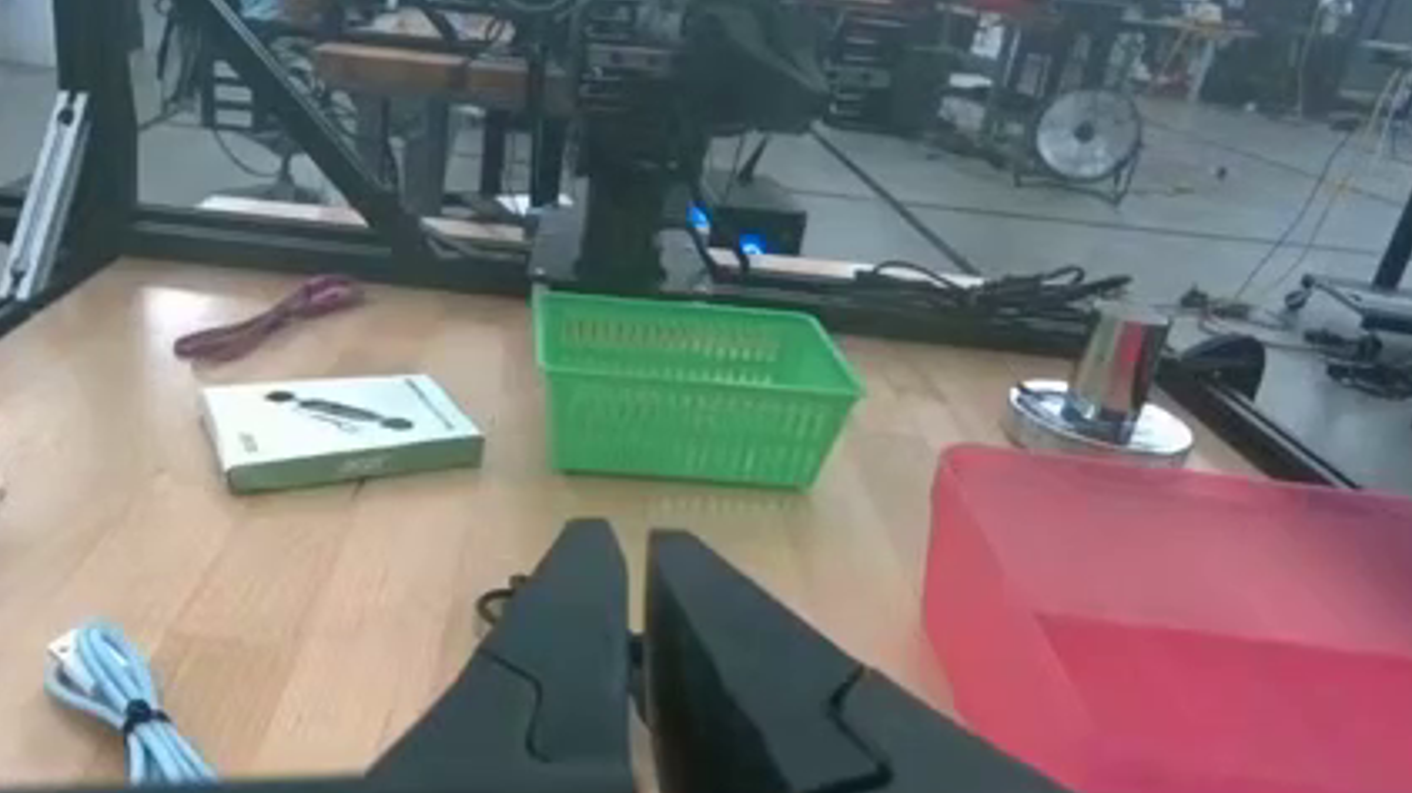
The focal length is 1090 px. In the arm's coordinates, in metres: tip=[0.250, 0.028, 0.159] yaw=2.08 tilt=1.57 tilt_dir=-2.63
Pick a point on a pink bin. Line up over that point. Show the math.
Pink bin: pixel (1226, 640)
Going straight down, the gripper lands: below the image
Offset right in the image ≈ 0.282 m
Offset up in the image ≈ 0.282 m
Image right, in the arm's axes = (cos(yaw), sin(yaw)) = (cos(2.08), sin(2.08)) = (-0.487, 0.873)
Image up, in the arm's axes = (-sin(yaw), cos(yaw)) = (-0.873, -0.487)
Move = offset right × image right + offset up × image up = 0.282 × (-0.487, 0.873) + 0.282 × (-0.873, -0.487) = (-0.384, 0.109) m
Goal = tip + move = (0.250, 0.028) + (-0.384, 0.109) = (-0.134, 0.137) m
Length of the move = √((-0.384)² + 0.109²) = 0.399 m
Lined up to begin with (within 0.02 m)? 0.399 ≥ 0.02, so no
